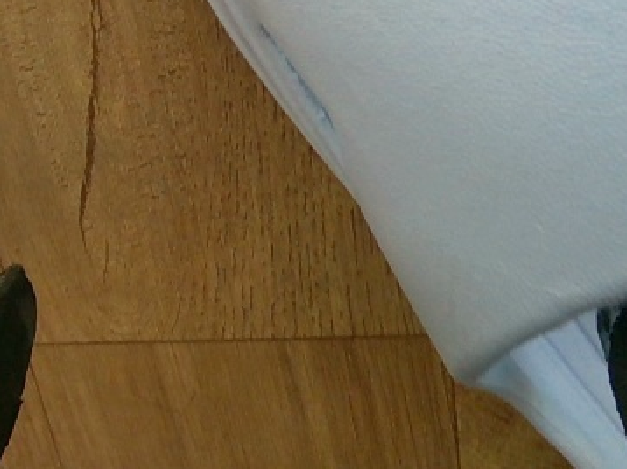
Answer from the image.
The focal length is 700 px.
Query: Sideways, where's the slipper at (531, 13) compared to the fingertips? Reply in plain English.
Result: It comes to 2.0 centimetres to the right.
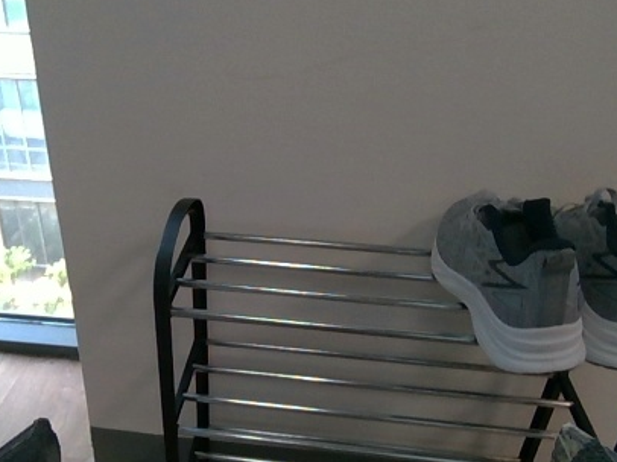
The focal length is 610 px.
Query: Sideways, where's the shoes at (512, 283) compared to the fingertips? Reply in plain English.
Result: It comes to 20.7 centimetres to the right.
